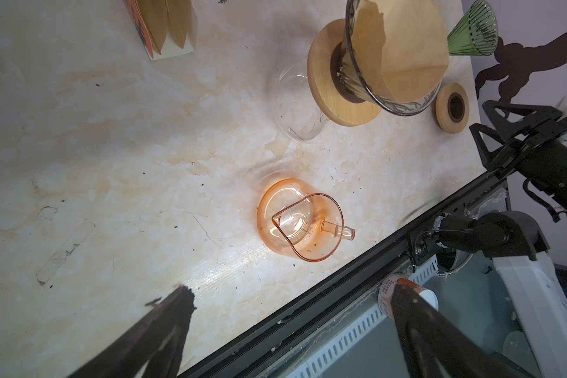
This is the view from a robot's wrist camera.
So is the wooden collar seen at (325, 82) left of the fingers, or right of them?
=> For the wooden collar seen at (325, 82), it's right.
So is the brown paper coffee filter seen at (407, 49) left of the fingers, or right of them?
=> For the brown paper coffee filter seen at (407, 49), it's right.
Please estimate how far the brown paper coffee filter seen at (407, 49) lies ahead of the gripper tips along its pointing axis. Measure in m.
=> Something like 0.161 meters.
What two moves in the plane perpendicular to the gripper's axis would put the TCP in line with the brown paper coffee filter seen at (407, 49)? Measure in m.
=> To line the gripper up with the brown paper coffee filter seen at (407, 49) in its own frame, it should move 0.110 meters to the right and 0.101 meters up.
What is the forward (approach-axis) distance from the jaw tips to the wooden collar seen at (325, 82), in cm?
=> I'd say 16.1 centimeters.
